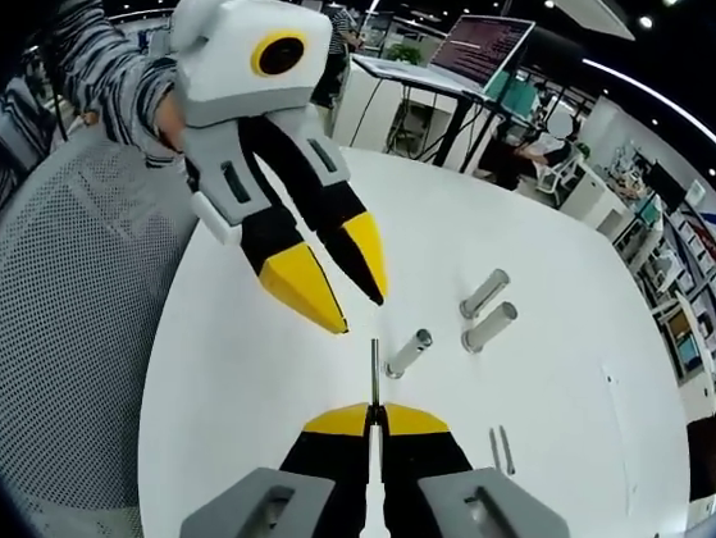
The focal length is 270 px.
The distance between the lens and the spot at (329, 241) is 0.14 meters.
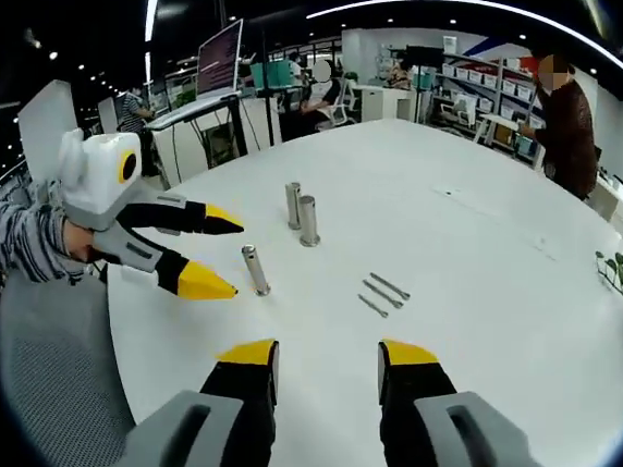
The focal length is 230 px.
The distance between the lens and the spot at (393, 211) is 0.35 meters.
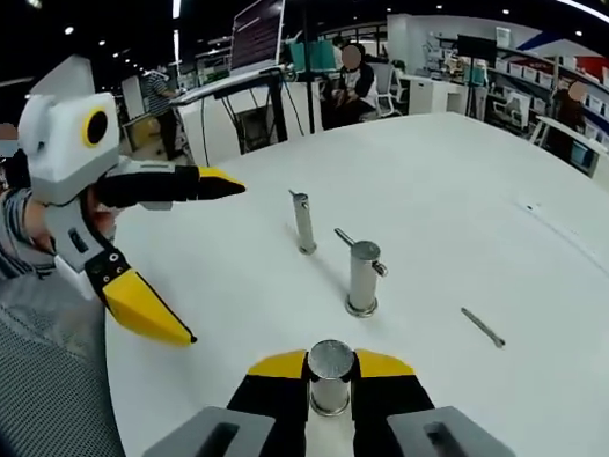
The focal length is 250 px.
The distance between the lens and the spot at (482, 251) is 0.22 meters.
